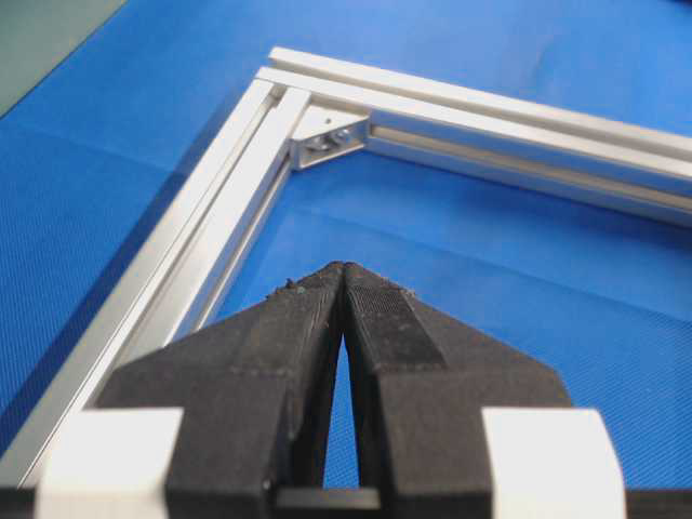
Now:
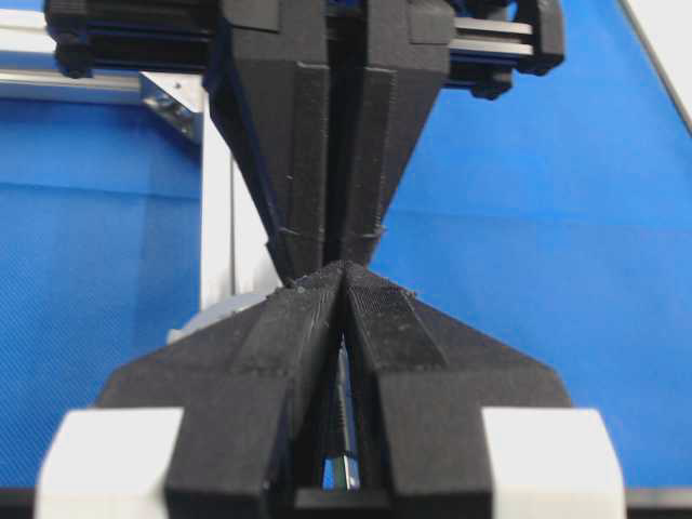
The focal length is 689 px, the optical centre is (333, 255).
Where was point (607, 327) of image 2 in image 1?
out of view
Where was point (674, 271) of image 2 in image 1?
out of view
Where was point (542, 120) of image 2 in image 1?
out of view
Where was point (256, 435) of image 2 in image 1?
on the gripper
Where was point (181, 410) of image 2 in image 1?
on the gripper
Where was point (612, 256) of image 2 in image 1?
out of view
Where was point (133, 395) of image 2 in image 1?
on the gripper
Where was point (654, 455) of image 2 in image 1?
out of view
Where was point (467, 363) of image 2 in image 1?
on the gripper
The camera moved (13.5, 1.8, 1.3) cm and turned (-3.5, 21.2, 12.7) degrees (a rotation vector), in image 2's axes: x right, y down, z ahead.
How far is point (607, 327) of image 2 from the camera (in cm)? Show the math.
Same point in image 1: out of view, so can't triangulate
Depth by eye ≈ 30.5 cm
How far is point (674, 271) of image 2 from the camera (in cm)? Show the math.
Same point in image 1: out of view, so can't triangulate
Depth by eye ≈ 33.5 cm
